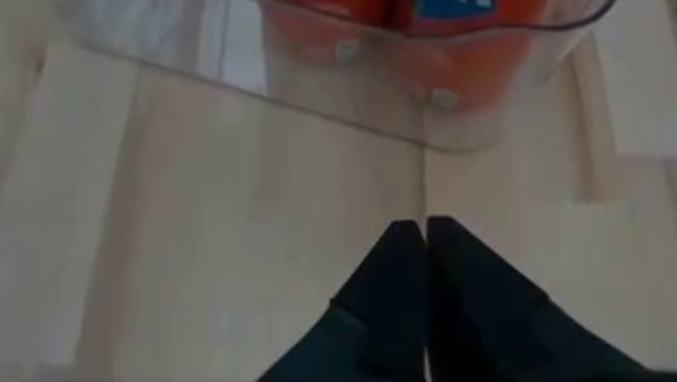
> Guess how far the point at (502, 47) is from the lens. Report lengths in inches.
9.4 in
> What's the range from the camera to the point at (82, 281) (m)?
0.273 m
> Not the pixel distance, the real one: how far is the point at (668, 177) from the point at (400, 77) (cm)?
13.8 cm
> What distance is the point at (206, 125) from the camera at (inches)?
12.0 in
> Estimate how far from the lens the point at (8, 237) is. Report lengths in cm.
28.0 cm
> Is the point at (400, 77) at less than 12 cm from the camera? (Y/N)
N
